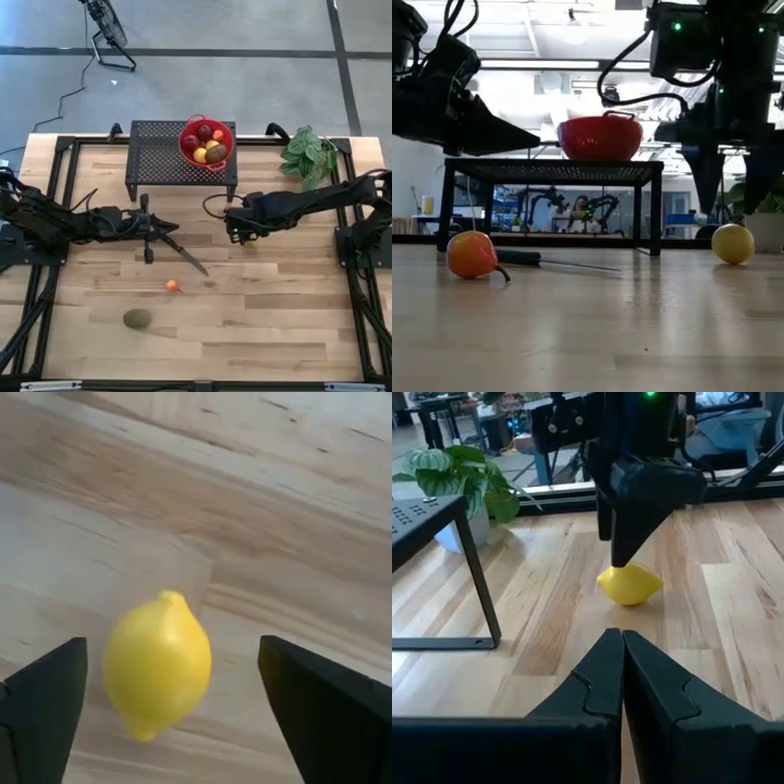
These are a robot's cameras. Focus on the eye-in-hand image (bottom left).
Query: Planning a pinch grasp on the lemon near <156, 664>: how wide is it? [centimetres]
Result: 4.6
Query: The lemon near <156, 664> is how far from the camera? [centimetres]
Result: 13.0
